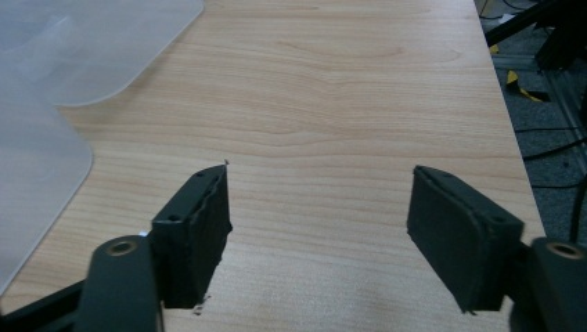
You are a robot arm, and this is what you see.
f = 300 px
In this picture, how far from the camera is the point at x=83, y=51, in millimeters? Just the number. 257
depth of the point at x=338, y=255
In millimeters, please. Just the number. 142
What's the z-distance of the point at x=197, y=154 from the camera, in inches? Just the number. 7.3
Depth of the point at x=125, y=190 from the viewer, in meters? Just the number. 0.172
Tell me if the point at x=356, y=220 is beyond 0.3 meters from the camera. No
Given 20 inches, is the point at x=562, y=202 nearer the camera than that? No
